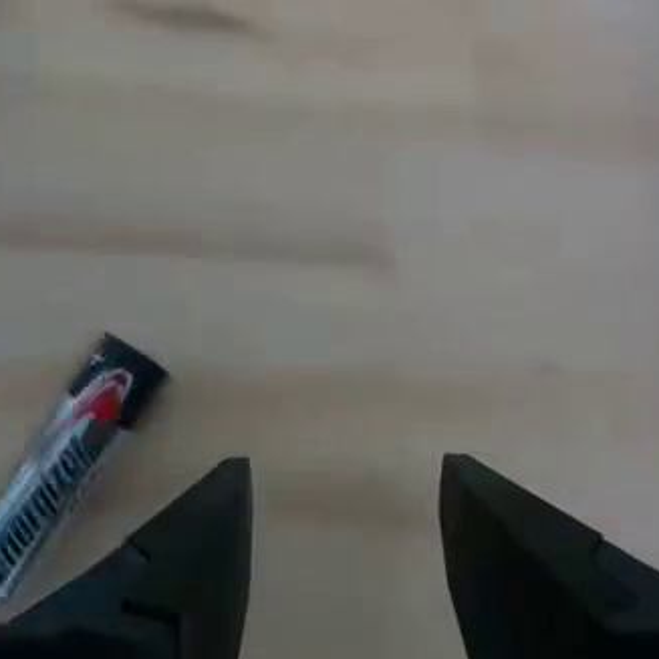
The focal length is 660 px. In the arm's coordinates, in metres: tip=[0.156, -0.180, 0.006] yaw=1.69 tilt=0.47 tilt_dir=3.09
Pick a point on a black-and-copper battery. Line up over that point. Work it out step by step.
Black-and-copper battery: pixel (115, 383)
Where the gripper would land: (317, 471)
Offset right in the image ≈ -0.038 m
Offset up in the image ≈ 0.017 m
Image right, in the arm's axes = (cos(yaw), sin(yaw)) = (cos(1.69), sin(1.69)) = (-0.119, 0.993)
Image up, in the arm's axes = (-sin(yaw), cos(yaw)) = (-0.993, -0.119)
Move = offset right × image right + offset up × image up = -0.038 × (-0.119, 0.993) + 0.017 × (-0.993, -0.119) = (-0.012, -0.040) m
New position = tip + move = (0.156, -0.180) + (-0.012, -0.040) = (0.144, -0.220) m
Length of the move = √((-0.012)² + (-0.040)²) = 0.042 m
Lined up already (within 0.02 m)? 0.042 ≥ 0.02, so no
